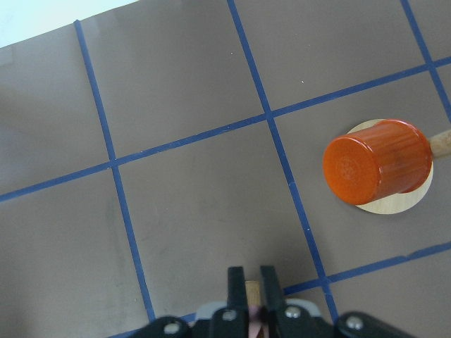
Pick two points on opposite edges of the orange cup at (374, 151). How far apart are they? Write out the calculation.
Real size ≈ 6.3 cm
Edges: (368, 128), (386, 195)
Size in the image = √((386 - 368)² + (195 - 128)²) = 69 px
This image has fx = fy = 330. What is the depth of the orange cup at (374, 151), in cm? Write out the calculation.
Distance from the camera = focal length × real size / size in the image = 330 × 6.3 / 69 = 30.1 cm
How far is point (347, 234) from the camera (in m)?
0.440
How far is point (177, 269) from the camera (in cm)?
45.4
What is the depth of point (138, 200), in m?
0.471
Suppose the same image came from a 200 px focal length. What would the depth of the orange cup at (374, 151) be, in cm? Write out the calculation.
Distance from the camera = focal length × real size / size in the image = 200 × 6.3 / 69 = 18.3 cm
